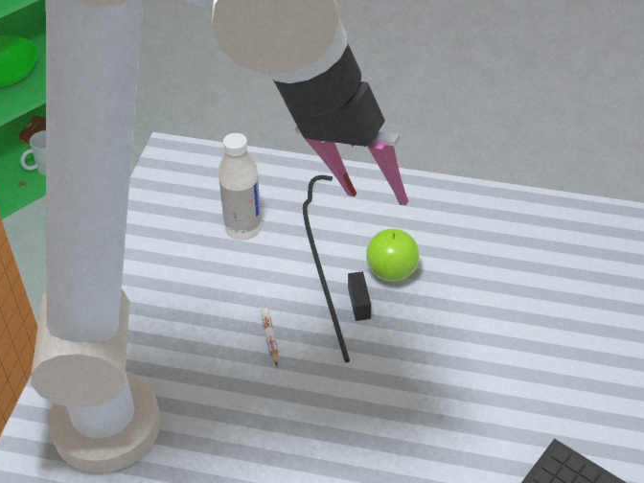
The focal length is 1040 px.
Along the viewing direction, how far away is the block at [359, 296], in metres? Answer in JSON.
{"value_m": 1.32}
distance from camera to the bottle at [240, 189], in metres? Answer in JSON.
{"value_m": 1.36}
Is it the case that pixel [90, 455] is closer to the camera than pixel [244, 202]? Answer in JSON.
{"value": true}
